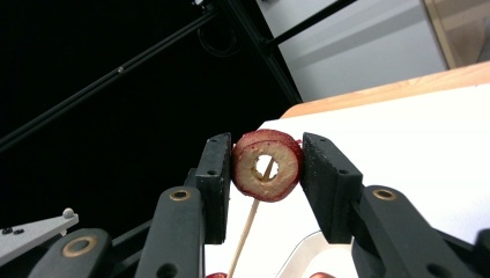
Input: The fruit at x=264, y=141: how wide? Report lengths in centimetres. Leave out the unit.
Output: 2.7
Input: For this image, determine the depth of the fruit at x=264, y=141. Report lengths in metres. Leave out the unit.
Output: 0.095
